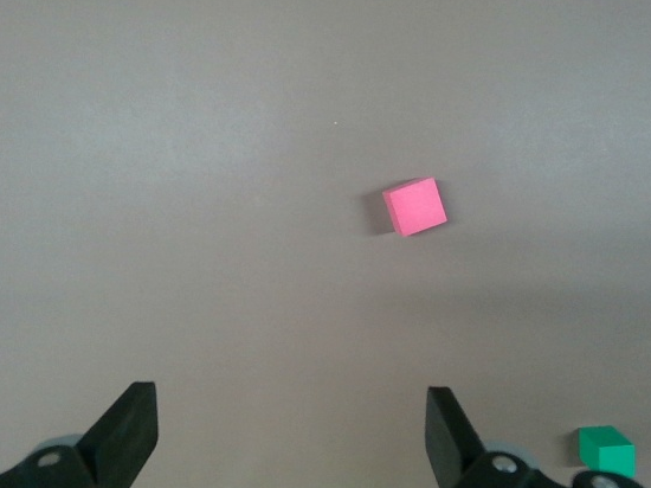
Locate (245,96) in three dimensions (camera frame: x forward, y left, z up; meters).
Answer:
(0.614, 0.108, 0.199)

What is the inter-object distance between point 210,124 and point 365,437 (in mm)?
503

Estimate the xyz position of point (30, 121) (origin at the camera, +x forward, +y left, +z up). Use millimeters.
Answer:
(617, 404, 168)

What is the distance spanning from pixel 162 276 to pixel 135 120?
21.8 centimetres

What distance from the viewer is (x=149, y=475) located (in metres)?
0.69

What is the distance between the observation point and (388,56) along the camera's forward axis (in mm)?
608

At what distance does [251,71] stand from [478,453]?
1.924ft

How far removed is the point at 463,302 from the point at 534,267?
112 mm

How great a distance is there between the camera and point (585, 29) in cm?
60.5

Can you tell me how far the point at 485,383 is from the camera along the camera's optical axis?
0.67 metres

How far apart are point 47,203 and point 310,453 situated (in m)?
0.52

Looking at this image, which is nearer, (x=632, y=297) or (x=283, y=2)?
(x=283, y=2)

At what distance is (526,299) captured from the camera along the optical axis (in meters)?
0.66

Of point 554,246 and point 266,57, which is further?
point 554,246

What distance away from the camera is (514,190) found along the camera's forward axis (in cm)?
63.5

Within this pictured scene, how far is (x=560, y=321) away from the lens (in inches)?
26.04

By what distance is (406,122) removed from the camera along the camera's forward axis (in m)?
0.62

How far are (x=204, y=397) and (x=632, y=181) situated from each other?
0.68m

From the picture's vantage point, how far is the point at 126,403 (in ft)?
0.46

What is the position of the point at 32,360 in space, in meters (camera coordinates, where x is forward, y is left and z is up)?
(0.664, 0.429, -0.171)
